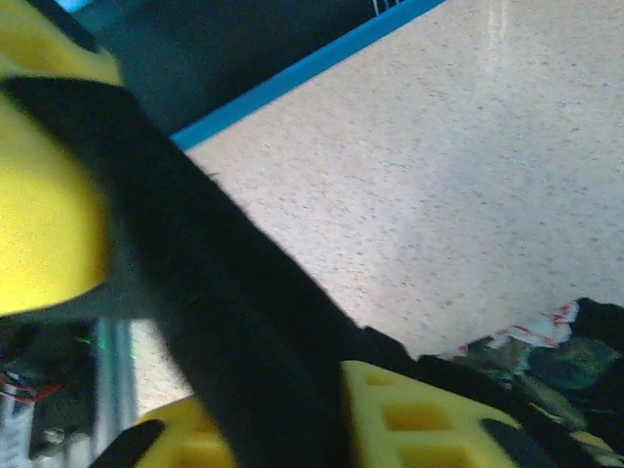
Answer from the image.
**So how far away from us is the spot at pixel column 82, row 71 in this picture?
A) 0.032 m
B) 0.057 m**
B

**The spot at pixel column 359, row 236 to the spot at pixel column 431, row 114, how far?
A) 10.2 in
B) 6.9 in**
B

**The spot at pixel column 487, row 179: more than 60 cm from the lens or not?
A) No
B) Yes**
A

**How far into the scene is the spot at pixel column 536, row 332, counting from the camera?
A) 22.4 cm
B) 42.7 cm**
A

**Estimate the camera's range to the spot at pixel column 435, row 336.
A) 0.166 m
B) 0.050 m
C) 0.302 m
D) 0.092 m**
C

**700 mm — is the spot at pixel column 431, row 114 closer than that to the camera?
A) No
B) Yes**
B

